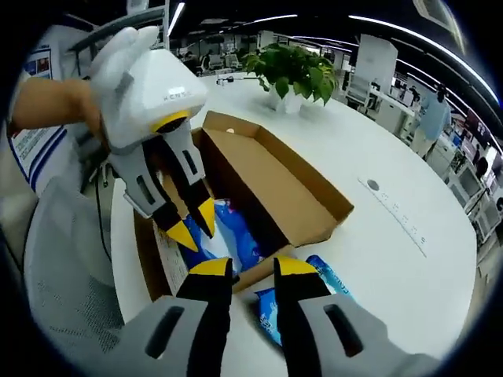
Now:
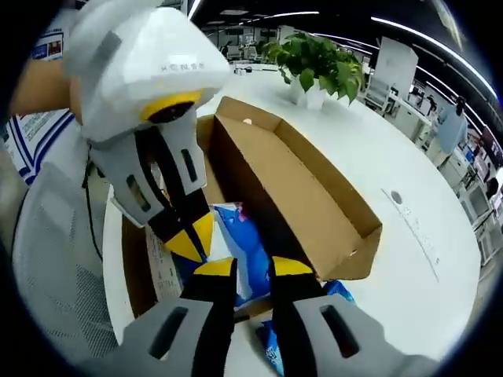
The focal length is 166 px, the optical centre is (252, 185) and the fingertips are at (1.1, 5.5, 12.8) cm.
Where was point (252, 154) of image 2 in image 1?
[235, 159]
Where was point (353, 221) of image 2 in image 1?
[327, 207]
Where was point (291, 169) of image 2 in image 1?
[270, 167]
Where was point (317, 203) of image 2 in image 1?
[292, 193]
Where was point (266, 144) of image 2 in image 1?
[247, 148]
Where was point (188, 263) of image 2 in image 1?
[186, 249]
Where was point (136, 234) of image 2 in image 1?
[144, 226]
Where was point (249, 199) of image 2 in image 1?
[235, 195]
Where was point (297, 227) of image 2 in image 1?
[277, 216]
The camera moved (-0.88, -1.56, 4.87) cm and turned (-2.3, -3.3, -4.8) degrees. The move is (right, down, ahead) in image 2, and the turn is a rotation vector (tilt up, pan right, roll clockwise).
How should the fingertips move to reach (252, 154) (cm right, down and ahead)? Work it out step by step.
Match in image 1: (235, 159)
Lens distortion: small
Without the rotation = (235, 159) rotated by (2.3, 3.3, 4.8) degrees = (247, 151)
Parallax in x = 247 − 252 = -5 px, too small to triangulate
Estimated depth ≈ 22.1 cm
Right of the camera ≈ 0.1 cm
Down from the camera ≈ -4.3 cm
Offset = (right, down, depth) − fingertips = (0.1, -4.3, 22.1) − (1.1, 5.5, 12.8) = (-1.0, -9.8, 9.3) cm
Would the fingertips close on that exact spot? no
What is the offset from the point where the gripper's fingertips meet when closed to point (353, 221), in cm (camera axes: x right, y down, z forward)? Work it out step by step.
Match in image 1: (327, 207)
Lens distortion: too large to triangulate
Estimated depth ≈ 22.1 cm
Right of the camera ≈ 15.8 cm
Down from the camera ≈ 5.5 cm
Offset = (right, down, depth) − fingertips = (15.8, 5.5, 22.1) − (1.1, 5.5, 12.8) = (14.7, 0.0, 9.3) cm
Would the fingertips close on that exact spot? no
